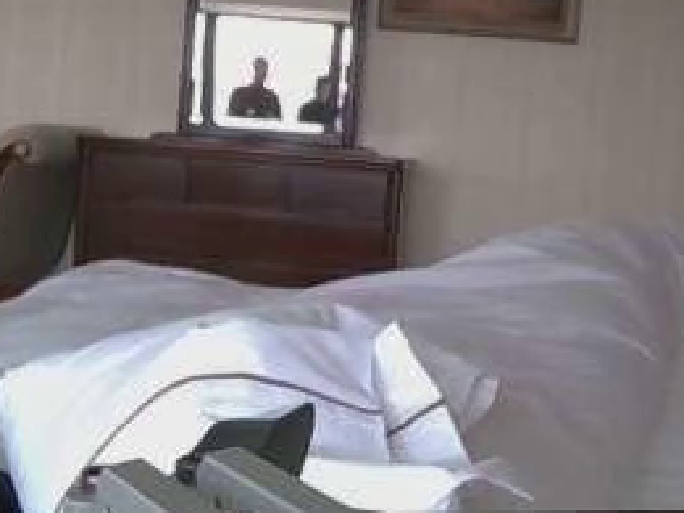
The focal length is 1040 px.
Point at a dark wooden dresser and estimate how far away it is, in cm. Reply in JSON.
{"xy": [248, 211], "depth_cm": 368.9}
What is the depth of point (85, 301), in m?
1.850
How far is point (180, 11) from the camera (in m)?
4.139
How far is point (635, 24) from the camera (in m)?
4.177
